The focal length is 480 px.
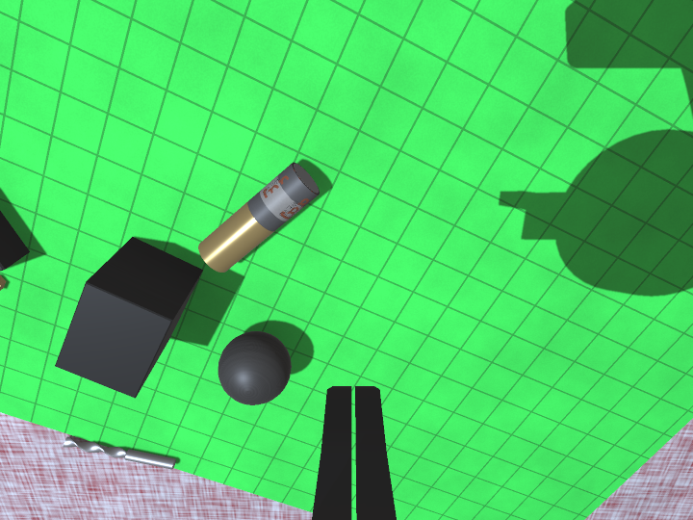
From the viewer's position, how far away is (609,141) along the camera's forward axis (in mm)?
246

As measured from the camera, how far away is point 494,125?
0.796 ft

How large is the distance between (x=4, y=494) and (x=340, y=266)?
326 millimetres

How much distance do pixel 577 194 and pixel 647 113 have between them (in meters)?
0.050

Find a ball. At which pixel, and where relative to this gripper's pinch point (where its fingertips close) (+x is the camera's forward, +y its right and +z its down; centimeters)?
(254, 368), offset (15.8, -5.2, 3.0)

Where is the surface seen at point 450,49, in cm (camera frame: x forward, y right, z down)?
(22.7, 5.0, -10.0)

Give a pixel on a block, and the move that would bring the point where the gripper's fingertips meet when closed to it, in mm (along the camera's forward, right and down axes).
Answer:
[127, 316], offset (125, -107, -3)

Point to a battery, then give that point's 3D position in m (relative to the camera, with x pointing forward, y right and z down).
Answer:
(259, 218), at (0.243, -0.044, -0.021)

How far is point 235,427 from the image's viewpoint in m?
0.335

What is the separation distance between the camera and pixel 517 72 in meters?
0.232

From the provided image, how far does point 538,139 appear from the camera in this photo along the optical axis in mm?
245

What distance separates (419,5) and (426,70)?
1.12 inches

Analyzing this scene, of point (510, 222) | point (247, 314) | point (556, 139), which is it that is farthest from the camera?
point (247, 314)

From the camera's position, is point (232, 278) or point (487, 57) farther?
point (232, 278)

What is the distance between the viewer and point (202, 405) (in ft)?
1.070

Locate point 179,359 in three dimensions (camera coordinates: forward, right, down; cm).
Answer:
(30.9, -10.8, 6.4)

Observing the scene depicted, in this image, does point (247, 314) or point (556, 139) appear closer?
point (556, 139)

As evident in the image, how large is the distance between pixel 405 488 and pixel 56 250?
28.9cm

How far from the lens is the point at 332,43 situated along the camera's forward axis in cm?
22.7

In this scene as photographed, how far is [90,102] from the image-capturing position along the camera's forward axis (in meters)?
0.239
